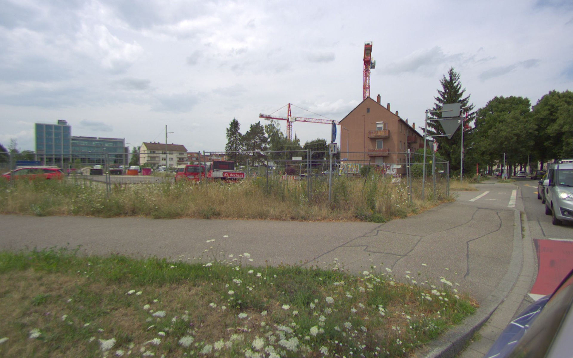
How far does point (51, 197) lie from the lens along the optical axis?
31.4 feet

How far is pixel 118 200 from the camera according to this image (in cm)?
904

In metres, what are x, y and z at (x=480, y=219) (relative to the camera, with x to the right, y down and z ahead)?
(5.74, 1.22, 8.58)

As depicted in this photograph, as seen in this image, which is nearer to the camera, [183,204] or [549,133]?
[183,204]

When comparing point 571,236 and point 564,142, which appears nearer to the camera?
point 571,236

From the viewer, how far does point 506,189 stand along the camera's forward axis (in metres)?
24.1

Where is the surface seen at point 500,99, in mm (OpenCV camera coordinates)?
(49097, -16443, 66651)

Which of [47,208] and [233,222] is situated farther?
[47,208]

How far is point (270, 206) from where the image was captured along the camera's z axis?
899cm

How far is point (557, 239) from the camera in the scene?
6.55m

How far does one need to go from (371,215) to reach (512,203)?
10.3 m

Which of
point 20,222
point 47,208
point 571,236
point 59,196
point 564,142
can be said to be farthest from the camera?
point 564,142

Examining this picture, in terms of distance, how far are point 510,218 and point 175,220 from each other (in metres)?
9.75

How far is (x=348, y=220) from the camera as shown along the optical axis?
27.0 ft

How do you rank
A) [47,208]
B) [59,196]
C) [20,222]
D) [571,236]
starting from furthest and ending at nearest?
1. [59,196]
2. [47,208]
3. [20,222]
4. [571,236]

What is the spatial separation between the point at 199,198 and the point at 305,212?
3305mm

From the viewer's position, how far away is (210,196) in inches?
370

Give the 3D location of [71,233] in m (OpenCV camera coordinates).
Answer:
(-4.70, 1.24, 6.59)

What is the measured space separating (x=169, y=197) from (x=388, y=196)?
6874mm

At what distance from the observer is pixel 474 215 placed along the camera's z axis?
9244 millimetres

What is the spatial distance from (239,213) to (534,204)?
13711mm

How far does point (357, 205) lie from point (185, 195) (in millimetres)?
5027

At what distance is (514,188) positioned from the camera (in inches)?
978
